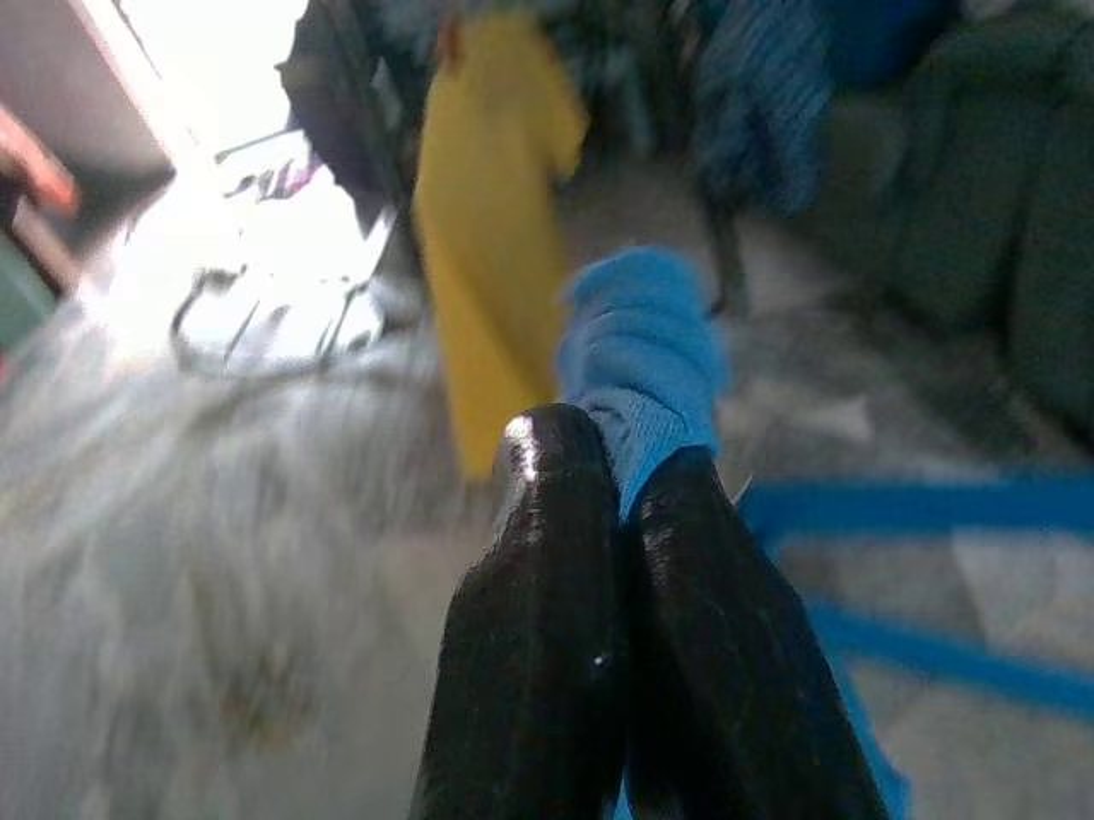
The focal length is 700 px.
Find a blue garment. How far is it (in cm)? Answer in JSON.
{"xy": [764, 81], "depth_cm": 71.9}
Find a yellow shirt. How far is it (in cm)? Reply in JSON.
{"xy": [496, 323], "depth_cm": 76.1}
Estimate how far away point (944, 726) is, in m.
0.85
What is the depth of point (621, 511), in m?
0.07
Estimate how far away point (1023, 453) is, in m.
1.05
